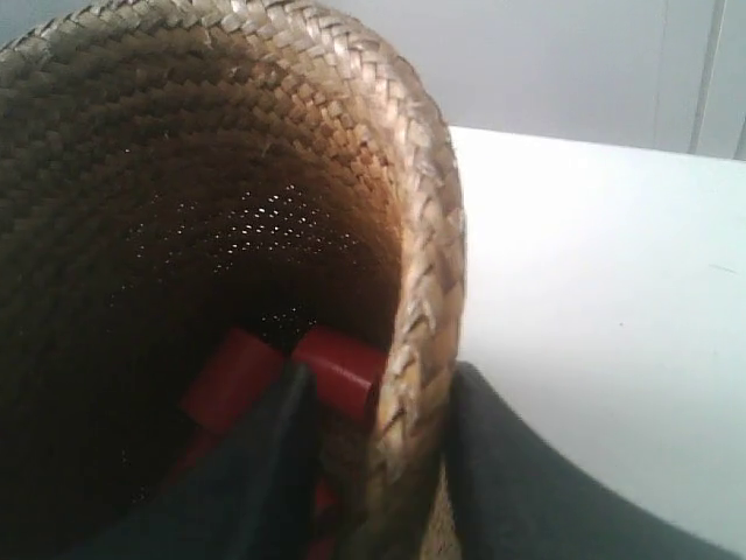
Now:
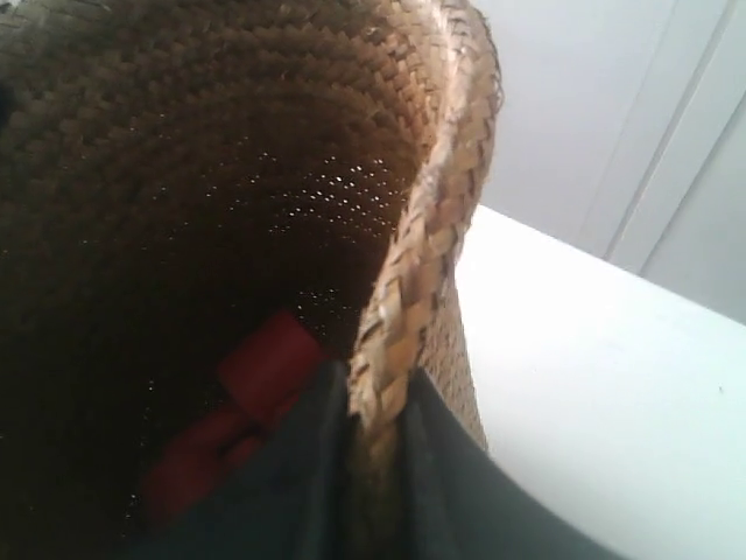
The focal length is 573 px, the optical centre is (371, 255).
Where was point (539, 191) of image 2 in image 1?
[541, 95]
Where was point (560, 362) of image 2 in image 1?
[609, 318]
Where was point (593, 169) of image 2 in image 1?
[602, 47]
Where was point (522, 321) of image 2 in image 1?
[550, 274]
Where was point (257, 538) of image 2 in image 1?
on the gripper
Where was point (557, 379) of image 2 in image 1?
[610, 343]
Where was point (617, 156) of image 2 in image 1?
[628, 20]
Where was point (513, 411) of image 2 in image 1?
[559, 400]
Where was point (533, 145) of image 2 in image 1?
[516, 38]
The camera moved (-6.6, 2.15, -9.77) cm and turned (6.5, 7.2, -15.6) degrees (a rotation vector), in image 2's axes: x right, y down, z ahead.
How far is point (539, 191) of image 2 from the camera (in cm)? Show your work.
Same point in image 1: (541, 95)
Lens distortion: small
With the camera's turn undone = (541, 95) rotated by (-6.5, -7.2, 15.6) degrees = (489, 205)
Disparity in x = 489 − 539 = -50 px
Pixels from centre = 489 − 371 = 118 px
Depth = (focal length × move right − pixels from centre × move ahead) ÷ disparity = (573 × (-6.6) − 118 × (-9.77)) ÷ (-50) = (-3781.8 − (-1152.86)) ÷ (-50) = -2628.94 ÷ (-50) = 52.6 cm
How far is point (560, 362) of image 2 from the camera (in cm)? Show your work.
Same point in image 1: (609, 318)
Lens distortion: small
With the camera's turn undone = (609, 318) rotated by (-6.5, -7.2, 15.6) degrees = (500, 432)
Disparity in y = 432 − 362 = 70 px
Pixels from centre = 432 − 255 = 177 px
Depth = (focal length × move down − pixels from centre × move ahead) ÷ disparity = (573 × 2.15 − 177 × (-9.77)) ÷ 70 = (1231.95 − (-1729.29)) ÷ 70 = 2961.24 ÷ 70 = 42.3 cm
